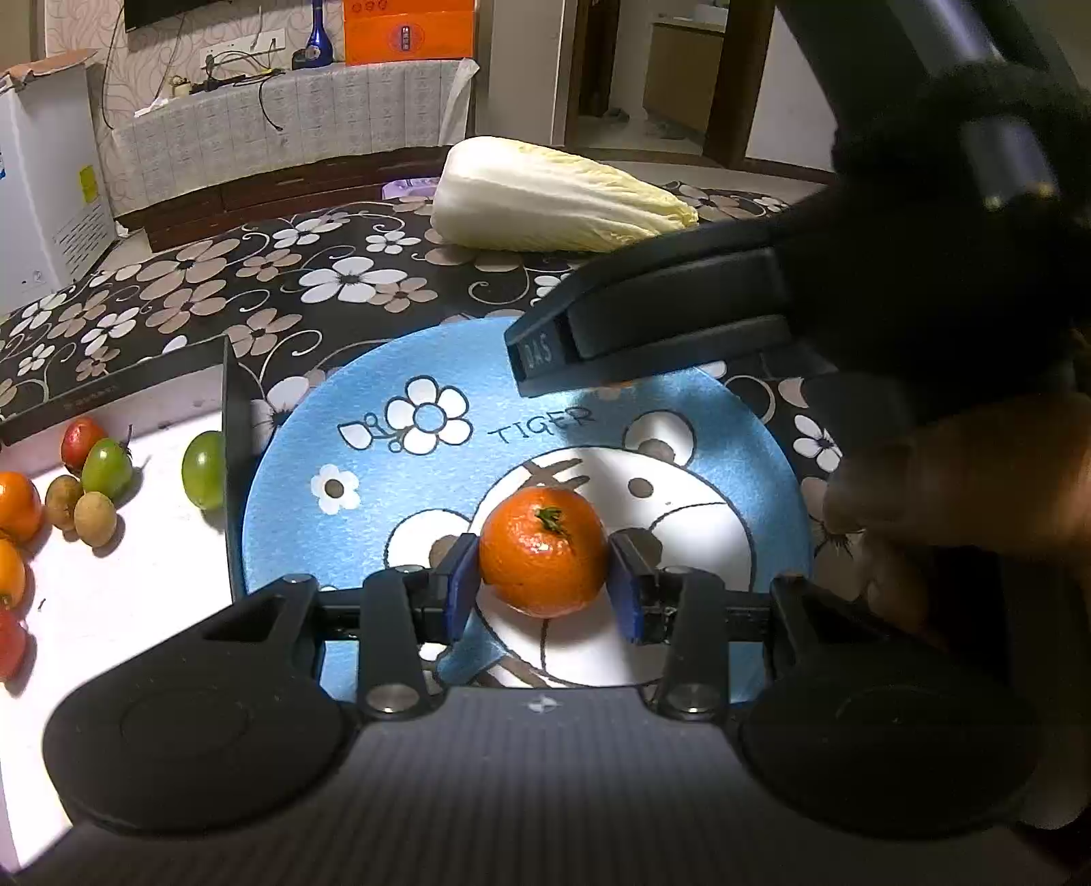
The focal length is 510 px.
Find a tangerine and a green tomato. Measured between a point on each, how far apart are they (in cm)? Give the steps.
Tangerine: pixel (544, 561), depth ≈ 13.3 cm
Green tomato: pixel (203, 469), depth ≈ 17.4 cm
Gap across the image ≈ 14.0 cm
Depth gap = 17.4 - 13.3 = 4.1 cm
Distance = sqrt(gap across the image^2 + depth gap^2) = sqrt(14.0^2 + 4.1^2) = 14.6 cm
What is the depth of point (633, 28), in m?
2.534
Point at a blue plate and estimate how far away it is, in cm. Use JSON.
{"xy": [321, 539], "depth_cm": 17.6}
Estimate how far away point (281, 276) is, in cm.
33.7
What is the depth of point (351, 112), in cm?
128.5
